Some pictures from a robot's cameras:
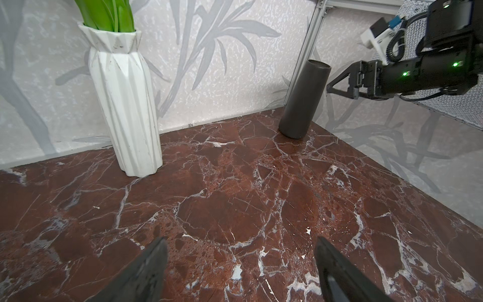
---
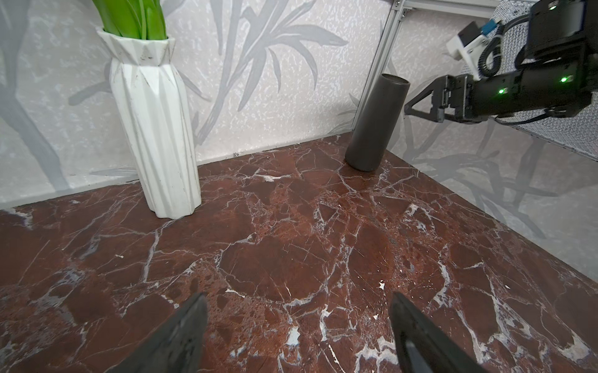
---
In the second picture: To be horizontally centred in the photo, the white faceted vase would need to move right.
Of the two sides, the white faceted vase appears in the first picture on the left.
